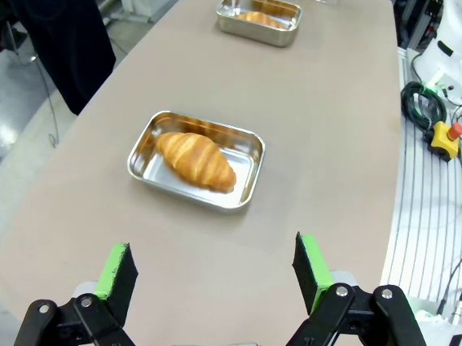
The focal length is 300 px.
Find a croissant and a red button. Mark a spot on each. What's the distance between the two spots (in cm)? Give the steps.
Croissant: pixel (190, 153), depth ≈ 43.5 cm
Red button: pixel (456, 130), depth ≈ 54.9 cm
Offset in the image plane ≈ 65.2 cm
Depth offset = 54.9 - 43.5 = 11.4 cm
Straight-line distance = √(offset in the image plane² + depth offset²) = √(65.2² + 11.4²) = 66.2 cm
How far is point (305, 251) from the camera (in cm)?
11.9
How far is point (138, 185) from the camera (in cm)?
46.2
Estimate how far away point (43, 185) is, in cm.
46.4
